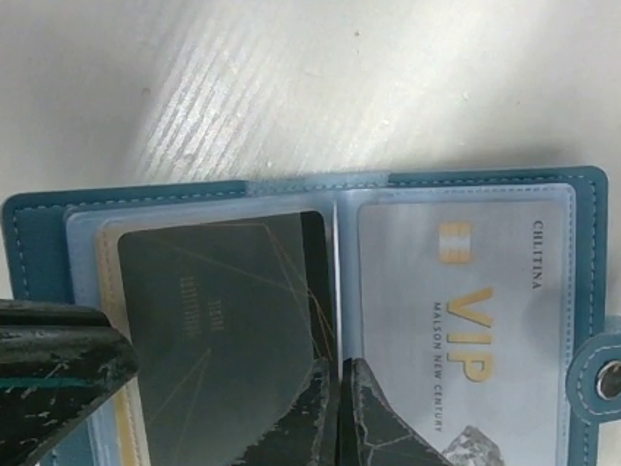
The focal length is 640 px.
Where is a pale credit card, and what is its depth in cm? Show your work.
Location: (465, 271)
Opposite edges: (362, 343), (569, 343)
Size in the image = 569 - 362 = 207 px
Real size ≈ 5.5 cm
Depth = focal length · real size / size in the image = 640 · 5.5 / 207 = 17.0 cm
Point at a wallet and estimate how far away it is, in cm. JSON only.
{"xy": [425, 274], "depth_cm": 17.0}
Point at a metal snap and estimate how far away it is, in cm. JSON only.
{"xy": [615, 374], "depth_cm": 15.2}
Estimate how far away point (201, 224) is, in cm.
15.3
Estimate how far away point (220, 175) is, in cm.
17.8
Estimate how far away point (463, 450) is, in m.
0.18
